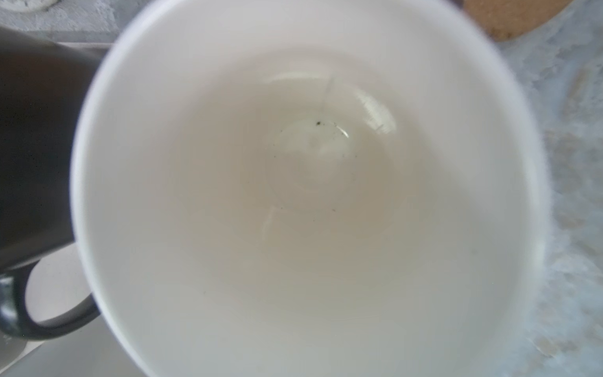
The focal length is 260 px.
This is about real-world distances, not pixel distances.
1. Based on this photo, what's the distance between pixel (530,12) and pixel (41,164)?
18.8 centimeters
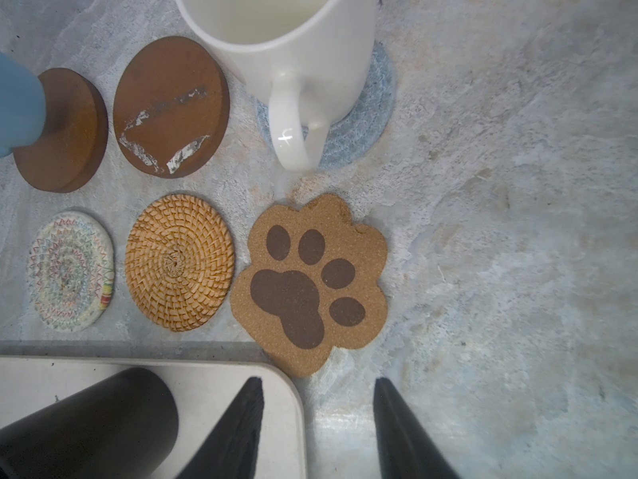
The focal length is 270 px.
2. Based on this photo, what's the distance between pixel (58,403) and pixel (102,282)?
9.3 centimeters
